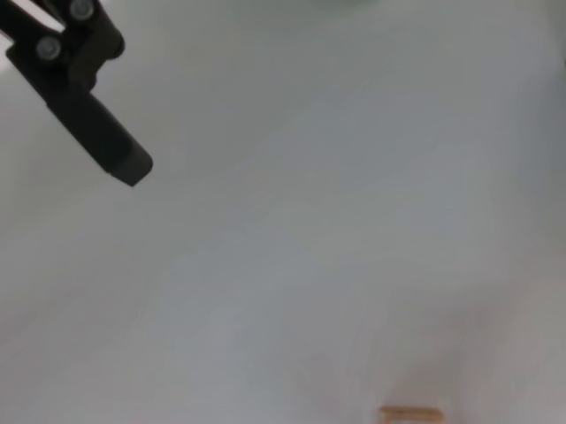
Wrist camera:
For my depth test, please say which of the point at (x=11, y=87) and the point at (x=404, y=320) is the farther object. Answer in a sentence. That's the point at (x=11, y=87).
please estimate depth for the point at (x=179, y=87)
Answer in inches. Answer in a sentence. Its depth is about 8.9 inches.
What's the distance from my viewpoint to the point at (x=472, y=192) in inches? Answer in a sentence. Its depth is about 8.1 inches.
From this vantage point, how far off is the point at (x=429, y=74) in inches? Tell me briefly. About 8.5 inches from the camera.
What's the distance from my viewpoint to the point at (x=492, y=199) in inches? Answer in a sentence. I'd say 8.1 inches.
